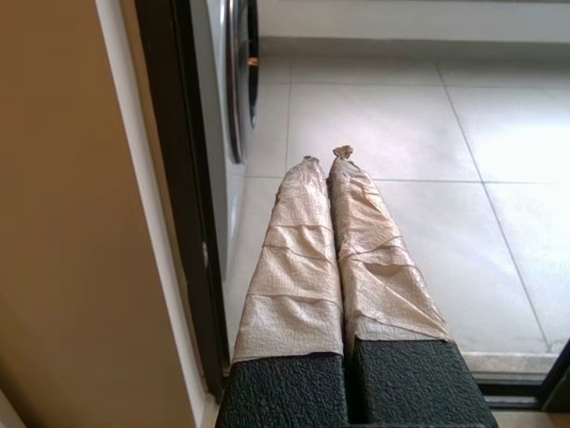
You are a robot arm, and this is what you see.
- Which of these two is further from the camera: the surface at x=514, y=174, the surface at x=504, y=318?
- The surface at x=514, y=174
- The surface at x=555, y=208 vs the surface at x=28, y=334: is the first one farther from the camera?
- Yes
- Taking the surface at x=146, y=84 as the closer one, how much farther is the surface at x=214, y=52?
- Roughly 1.1 feet
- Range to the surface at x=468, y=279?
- Roughly 4.5 feet
